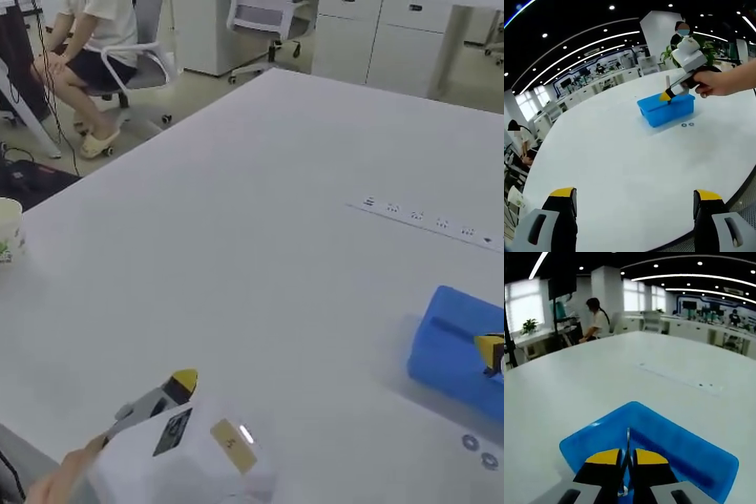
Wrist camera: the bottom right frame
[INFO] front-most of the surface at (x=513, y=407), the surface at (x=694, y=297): the surface at (x=513, y=407)
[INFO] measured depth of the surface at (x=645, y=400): 285 mm
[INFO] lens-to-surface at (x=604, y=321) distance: 1997 mm
